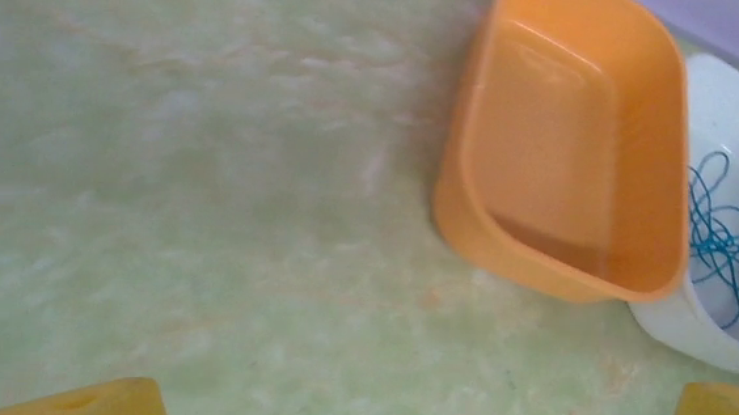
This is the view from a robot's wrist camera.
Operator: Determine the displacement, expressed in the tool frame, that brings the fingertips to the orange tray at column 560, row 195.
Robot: 10.2cm to the right, then 10.0cm down, then 27.1cm forward.
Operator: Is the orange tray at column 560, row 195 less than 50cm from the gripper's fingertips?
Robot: Yes.
